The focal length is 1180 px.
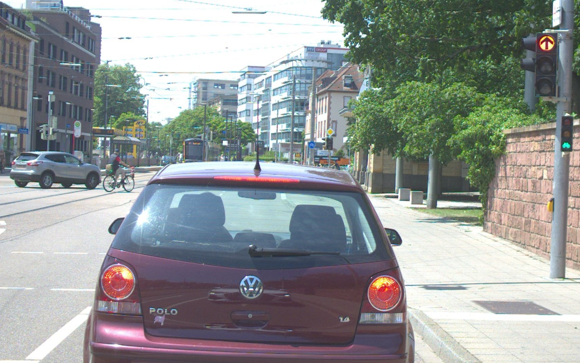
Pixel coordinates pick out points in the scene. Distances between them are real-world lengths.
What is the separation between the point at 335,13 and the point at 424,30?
318cm

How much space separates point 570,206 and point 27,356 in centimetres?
853

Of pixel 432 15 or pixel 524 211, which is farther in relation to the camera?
pixel 432 15

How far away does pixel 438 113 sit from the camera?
39.8 meters

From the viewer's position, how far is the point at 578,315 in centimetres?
1152

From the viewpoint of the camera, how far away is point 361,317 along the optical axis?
5417 millimetres

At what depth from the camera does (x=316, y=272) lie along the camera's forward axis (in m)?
5.37

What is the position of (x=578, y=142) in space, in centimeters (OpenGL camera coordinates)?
(364, 49, -1485)

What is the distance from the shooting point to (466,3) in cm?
2626

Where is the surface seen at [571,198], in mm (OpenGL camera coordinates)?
(3587, -220, -15028)

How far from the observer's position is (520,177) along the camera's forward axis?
21.3m

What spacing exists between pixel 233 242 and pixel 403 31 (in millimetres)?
23153

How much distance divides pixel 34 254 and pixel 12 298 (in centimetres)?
510

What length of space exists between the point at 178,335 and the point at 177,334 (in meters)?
0.02

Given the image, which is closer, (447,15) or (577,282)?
(577,282)

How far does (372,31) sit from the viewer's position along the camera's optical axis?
2833 centimetres

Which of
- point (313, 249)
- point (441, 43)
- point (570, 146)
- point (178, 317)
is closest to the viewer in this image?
point (178, 317)

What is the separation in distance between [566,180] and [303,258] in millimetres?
12656

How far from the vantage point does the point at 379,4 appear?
26700 mm

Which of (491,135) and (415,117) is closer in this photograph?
(491,135)

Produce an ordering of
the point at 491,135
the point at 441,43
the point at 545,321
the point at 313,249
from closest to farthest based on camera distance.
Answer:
the point at 313,249 → the point at 545,321 → the point at 491,135 → the point at 441,43

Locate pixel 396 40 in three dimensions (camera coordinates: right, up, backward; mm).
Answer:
(2579, 3394, -28440)

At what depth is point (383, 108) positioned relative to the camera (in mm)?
51728
